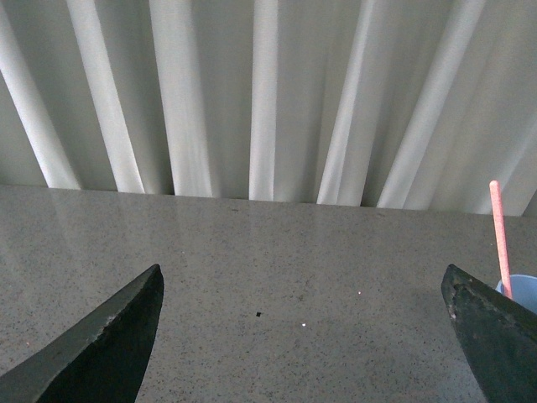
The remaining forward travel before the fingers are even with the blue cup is 190mm.
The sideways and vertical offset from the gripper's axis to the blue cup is 267mm right and 183mm down.
